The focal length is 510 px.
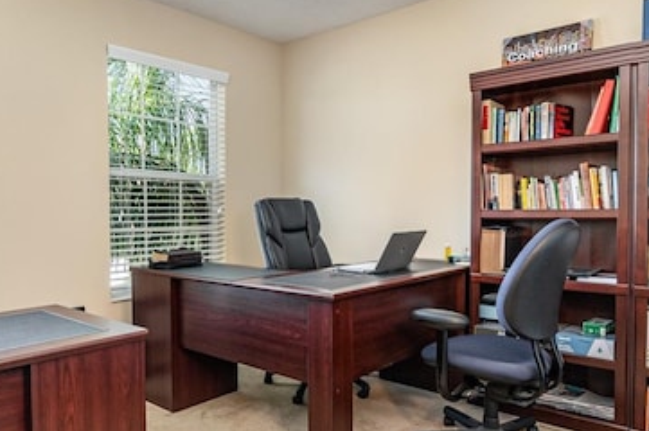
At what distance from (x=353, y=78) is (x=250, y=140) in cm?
97

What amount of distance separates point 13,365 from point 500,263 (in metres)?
2.54

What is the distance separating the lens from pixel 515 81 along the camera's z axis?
9.42 ft

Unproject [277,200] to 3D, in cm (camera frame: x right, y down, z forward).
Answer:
(-31, -10, 337)

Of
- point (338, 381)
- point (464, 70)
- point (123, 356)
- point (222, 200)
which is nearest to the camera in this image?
point (123, 356)

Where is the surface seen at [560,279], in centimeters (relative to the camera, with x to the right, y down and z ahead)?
(94, 26, 209)

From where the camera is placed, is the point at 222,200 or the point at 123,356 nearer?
the point at 123,356

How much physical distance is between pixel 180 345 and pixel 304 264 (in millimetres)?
945

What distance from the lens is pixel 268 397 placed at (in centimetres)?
303

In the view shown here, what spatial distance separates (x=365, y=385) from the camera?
3132mm

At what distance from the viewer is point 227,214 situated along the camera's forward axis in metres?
4.09

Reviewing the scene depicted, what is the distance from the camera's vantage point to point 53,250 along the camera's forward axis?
9.89 ft

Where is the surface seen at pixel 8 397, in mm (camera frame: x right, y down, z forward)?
(-744, 429, 1164)

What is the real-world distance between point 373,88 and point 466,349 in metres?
2.26

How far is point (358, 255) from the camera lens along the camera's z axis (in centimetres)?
405

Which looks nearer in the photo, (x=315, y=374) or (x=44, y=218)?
(x=315, y=374)

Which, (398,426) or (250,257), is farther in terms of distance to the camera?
(250,257)

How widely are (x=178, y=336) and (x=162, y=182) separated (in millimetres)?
1332

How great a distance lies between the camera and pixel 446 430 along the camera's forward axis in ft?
8.10

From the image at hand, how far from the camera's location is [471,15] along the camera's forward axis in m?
3.38

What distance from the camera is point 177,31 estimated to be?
3700mm

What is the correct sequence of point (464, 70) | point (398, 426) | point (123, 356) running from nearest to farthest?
point (123, 356) < point (398, 426) < point (464, 70)

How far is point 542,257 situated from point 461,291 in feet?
3.56
